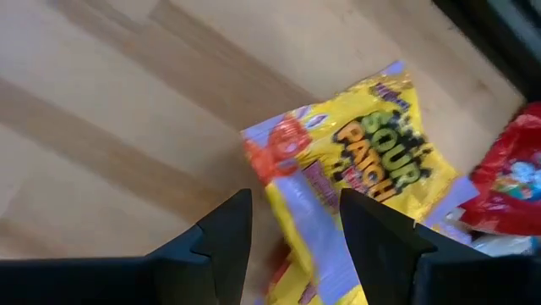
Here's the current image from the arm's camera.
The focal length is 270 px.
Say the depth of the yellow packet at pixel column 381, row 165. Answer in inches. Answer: approximately 4.4 in
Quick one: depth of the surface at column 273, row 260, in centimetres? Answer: approximately 12.6 cm
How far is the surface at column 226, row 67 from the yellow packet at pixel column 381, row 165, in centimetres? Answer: approximately 7.4 cm
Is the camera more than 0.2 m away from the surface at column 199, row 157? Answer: no
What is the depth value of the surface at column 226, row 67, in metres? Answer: approximately 0.109 m
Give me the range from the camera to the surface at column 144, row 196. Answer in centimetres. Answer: approximately 11.0 cm
